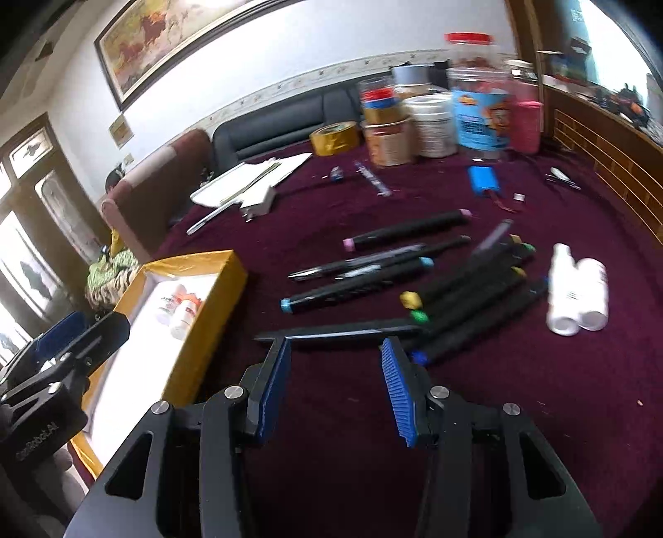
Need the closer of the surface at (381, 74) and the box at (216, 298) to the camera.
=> the box at (216, 298)
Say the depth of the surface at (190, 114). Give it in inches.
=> around 55.5 in
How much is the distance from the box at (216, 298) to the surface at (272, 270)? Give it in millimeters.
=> around 81 mm
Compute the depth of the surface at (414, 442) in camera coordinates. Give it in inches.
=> around 2.4 in
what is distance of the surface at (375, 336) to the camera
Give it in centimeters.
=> around 18.7 cm
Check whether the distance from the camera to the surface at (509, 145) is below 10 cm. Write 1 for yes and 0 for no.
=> 0
